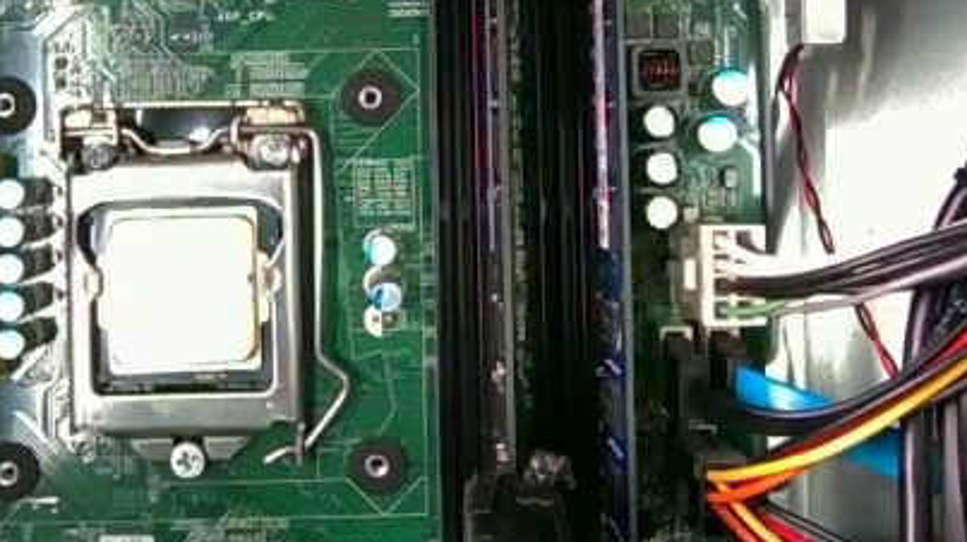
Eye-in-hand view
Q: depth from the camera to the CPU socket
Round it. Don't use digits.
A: nineteen centimetres
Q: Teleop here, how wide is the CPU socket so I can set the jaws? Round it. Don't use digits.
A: five centimetres
